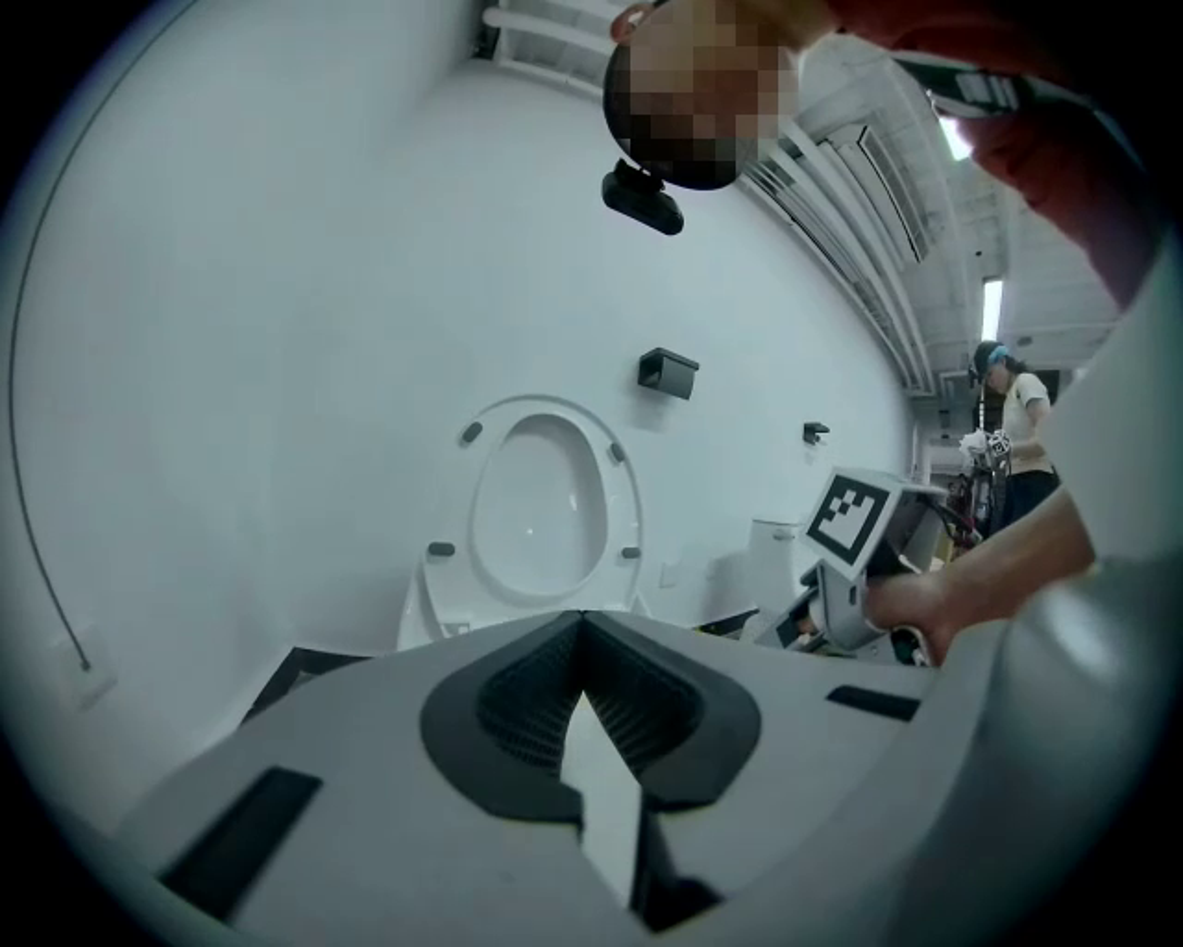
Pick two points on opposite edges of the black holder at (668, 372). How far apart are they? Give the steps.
True span ~ 16.2 cm
Edges: (641, 363), (692, 380)
Span in the image = sqrt((692 - 641)**2 + (380 - 363)**2) = 54 px
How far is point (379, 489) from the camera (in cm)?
58.5
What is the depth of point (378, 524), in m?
0.586
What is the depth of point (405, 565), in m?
0.614
